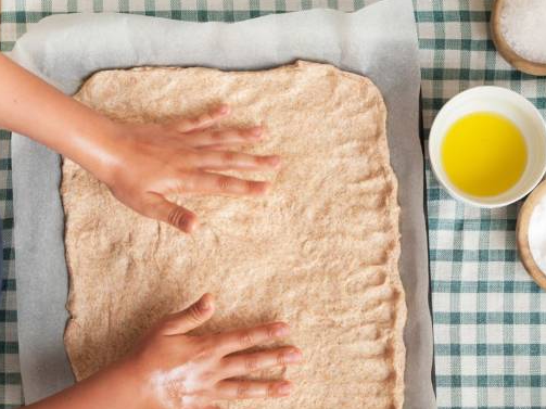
How much distance separates the camera from the white ceramic bowl near x=511, y=114, in meters? Answer in a sentence. Answer: The distance from the camera to the white ceramic bowl near x=511, y=114 comes out to 0.959 meters.
Estimate the distance from the camera to the whole wheat dough near x=253, y=260. Answer in meters. Answer in a sentence. Answer: Along the camera's viewing axis, the whole wheat dough near x=253, y=260 is 0.975 meters out.
Guess how far the surface at x=517, y=335 is from the lens. Answer in meters. Answer in a sentence. Answer: Judging by eye, the surface at x=517, y=335 is 0.998 meters from the camera.
Give me the depth of the surface at x=436, y=18. Answer in meters. Answer in a sentence. Answer: In this image, the depth of the surface at x=436, y=18 is roughly 1.005 meters.
